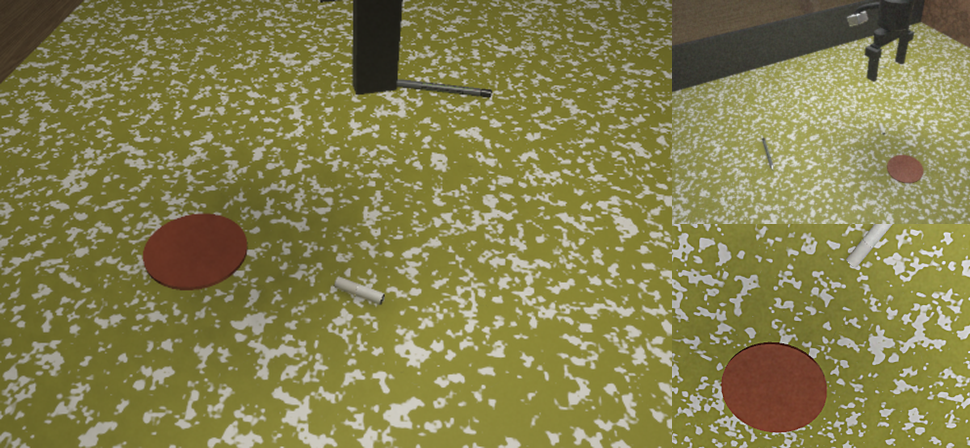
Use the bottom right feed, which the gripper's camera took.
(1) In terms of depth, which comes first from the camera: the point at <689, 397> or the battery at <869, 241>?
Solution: Should be the battery at <869, 241>.
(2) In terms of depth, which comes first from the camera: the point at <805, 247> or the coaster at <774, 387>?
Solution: Should be the point at <805, 247>.
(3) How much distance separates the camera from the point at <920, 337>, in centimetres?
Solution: I'd say 36.8 cm.
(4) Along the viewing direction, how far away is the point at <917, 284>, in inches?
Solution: It's about 13.6 in away.
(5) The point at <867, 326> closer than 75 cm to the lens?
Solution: Yep
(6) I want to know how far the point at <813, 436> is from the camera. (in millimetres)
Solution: Somewhere near 424 mm.
